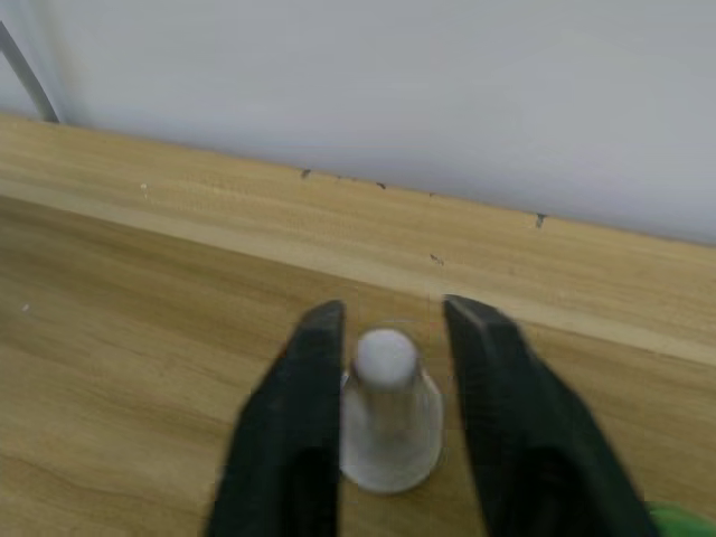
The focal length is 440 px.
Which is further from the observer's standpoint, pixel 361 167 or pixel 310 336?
pixel 361 167

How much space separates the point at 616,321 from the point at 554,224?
4.5cm

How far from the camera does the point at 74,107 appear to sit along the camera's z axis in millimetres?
230

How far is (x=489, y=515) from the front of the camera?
0.073 meters

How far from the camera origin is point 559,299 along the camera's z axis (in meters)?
0.142

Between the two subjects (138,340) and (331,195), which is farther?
(331,195)

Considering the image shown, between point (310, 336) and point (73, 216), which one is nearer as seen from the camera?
point (310, 336)

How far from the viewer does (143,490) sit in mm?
107

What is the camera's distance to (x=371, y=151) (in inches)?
7.56

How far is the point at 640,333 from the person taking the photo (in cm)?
13.3

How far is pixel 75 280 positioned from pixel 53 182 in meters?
0.066

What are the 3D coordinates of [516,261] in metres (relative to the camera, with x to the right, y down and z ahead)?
(0.056, -0.003, 0.153)

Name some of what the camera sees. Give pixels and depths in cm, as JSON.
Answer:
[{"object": "small white cap", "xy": [387, 358], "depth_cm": 8.8}]

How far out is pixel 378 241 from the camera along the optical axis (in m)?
0.160

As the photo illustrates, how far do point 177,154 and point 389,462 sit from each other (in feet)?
0.545

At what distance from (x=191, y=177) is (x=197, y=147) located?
0.046 meters

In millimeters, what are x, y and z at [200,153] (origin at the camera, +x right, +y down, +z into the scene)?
(-72, -53, 199)

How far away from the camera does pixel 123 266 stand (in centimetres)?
15.3
